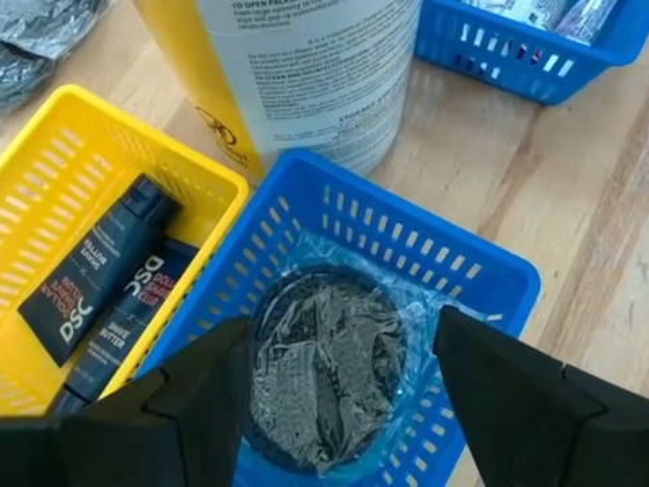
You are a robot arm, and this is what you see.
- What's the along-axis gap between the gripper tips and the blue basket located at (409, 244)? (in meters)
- The blue basket located at (409, 244): 0.082 m.
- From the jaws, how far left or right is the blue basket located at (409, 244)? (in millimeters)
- About 36 mm to the right, I think.
